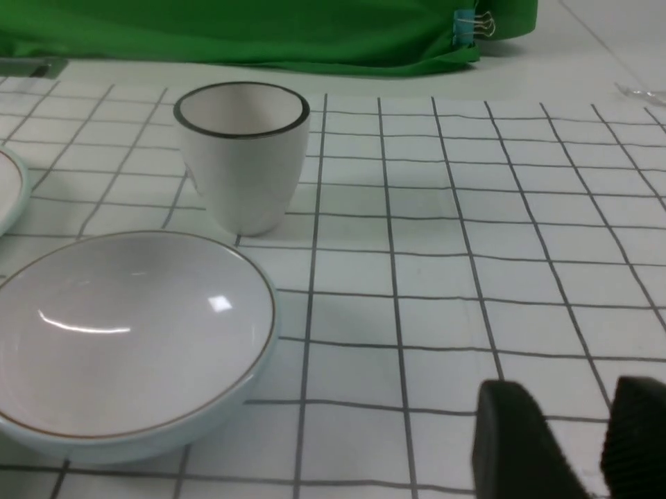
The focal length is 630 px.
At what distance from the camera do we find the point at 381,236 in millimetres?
405

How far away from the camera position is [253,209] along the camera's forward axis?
37.7cm

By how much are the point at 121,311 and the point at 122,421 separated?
0.069 metres

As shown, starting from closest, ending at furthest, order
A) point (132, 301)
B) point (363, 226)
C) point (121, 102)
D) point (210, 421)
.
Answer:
point (210, 421) < point (132, 301) < point (363, 226) < point (121, 102)

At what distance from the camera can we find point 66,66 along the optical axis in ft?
1.976

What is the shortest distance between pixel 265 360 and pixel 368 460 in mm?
65

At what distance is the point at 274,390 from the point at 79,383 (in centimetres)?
9.3

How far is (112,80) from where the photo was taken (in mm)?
580

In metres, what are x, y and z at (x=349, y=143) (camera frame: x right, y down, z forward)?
(0.014, -0.085, 0.503)

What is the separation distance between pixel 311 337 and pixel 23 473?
0.145m

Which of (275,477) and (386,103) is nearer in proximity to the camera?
(275,477)

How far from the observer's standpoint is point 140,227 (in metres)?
0.404

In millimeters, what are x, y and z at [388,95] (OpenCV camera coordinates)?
(51, -140, 577)

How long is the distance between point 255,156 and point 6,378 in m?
0.162

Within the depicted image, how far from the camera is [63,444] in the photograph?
224 millimetres

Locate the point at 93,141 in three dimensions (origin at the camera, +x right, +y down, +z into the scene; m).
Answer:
(-0.184, -0.083, 0.490)

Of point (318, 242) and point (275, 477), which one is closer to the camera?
point (275, 477)

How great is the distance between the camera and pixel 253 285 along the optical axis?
0.305 m

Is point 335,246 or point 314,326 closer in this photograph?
point 314,326

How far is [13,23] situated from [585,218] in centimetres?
53.7

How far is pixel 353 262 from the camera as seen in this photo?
38.4cm

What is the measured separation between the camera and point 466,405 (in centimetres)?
30.0

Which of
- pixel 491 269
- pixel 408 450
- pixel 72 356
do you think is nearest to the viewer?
pixel 408 450
